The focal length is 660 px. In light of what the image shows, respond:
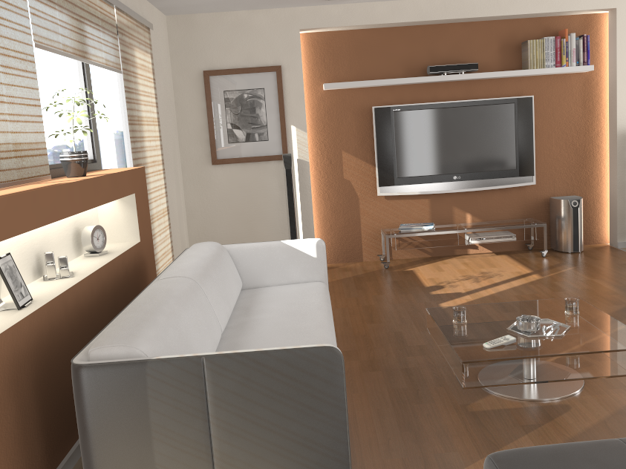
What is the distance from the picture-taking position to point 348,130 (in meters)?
6.55

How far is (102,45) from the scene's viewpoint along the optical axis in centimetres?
406

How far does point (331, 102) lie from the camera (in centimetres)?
650

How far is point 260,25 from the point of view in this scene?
6144 mm

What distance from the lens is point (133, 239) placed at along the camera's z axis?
14.1ft

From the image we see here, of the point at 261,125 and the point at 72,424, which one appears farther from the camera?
the point at 261,125

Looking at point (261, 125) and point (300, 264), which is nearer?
point (300, 264)

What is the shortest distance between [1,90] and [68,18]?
1.01 meters

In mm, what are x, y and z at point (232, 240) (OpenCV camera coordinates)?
(-783, 54, 6456)

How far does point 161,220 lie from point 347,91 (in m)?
2.35

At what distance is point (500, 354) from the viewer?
2.98m

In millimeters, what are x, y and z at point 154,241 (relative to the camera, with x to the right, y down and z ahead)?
(-1198, 53, 4995)

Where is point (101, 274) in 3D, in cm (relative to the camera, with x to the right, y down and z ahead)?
(-111, 21, 348)

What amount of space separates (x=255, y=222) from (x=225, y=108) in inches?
44.2

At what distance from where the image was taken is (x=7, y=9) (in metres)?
2.77

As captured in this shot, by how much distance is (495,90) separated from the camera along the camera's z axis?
6496 mm

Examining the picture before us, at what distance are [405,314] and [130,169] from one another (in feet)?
7.09

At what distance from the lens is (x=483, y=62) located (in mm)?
6455

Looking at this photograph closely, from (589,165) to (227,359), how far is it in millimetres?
5525

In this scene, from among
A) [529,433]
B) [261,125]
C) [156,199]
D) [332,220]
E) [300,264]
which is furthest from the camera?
[332,220]

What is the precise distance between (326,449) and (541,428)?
3.85 ft

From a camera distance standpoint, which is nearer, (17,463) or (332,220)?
(17,463)

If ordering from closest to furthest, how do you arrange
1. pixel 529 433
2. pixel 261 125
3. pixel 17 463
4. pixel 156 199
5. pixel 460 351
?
pixel 17 463 < pixel 529 433 < pixel 460 351 < pixel 156 199 < pixel 261 125
